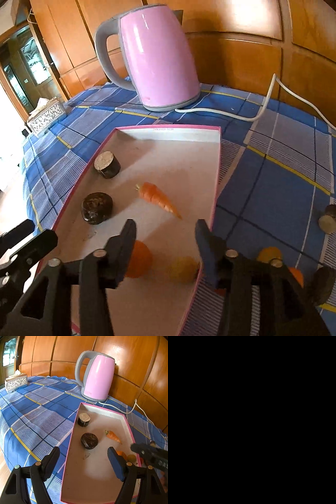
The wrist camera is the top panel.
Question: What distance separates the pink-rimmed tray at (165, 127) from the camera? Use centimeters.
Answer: Roughly 24.6 cm from the viewpoint.

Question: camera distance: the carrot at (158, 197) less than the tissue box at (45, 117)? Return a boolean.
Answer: true

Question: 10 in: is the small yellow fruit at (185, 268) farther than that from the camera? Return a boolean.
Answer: false

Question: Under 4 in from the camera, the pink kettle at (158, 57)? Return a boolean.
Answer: false

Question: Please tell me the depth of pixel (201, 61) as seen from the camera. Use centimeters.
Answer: That's 37.3 cm.

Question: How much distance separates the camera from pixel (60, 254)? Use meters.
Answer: The camera is 0.160 m from pixel (60, 254).

